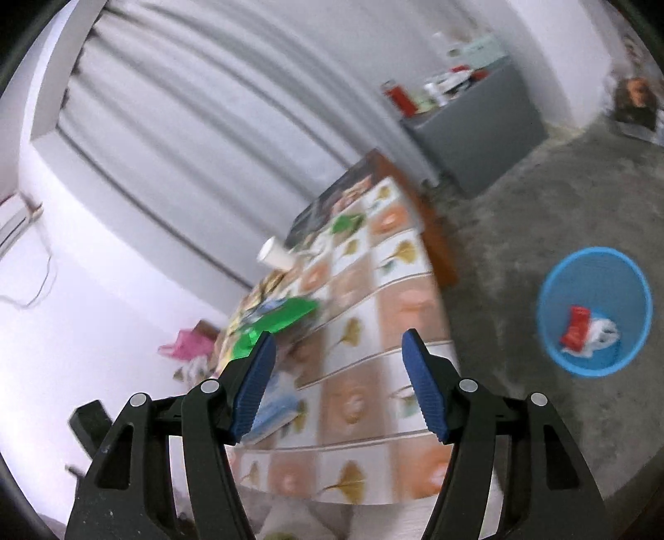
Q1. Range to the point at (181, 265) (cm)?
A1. It's 131.9 centimeters away.

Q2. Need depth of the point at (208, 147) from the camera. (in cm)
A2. The camera is 104.1 centimeters from the point at (208, 147).

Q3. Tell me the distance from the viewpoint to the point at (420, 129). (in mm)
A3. The point at (420, 129) sits about 790 millimeters away.

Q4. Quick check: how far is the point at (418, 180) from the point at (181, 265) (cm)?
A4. It's about 141.9 centimeters.

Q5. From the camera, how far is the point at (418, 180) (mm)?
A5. It's about 1191 millimeters away.

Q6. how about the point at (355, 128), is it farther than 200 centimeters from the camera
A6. no

